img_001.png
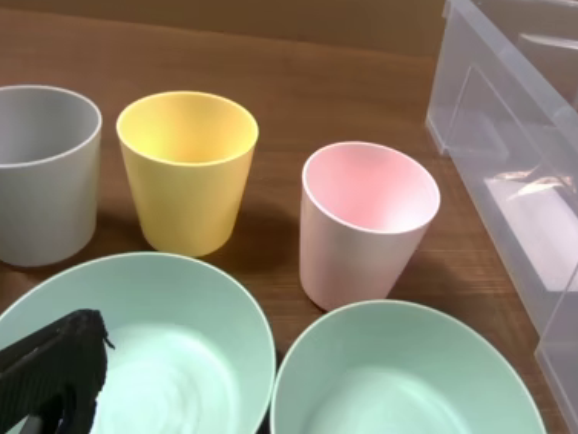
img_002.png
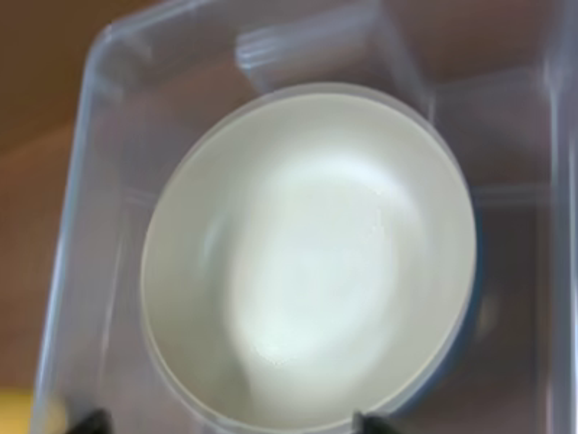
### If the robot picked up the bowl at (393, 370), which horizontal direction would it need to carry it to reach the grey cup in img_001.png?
Left

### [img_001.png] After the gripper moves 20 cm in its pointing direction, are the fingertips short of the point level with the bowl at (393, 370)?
No

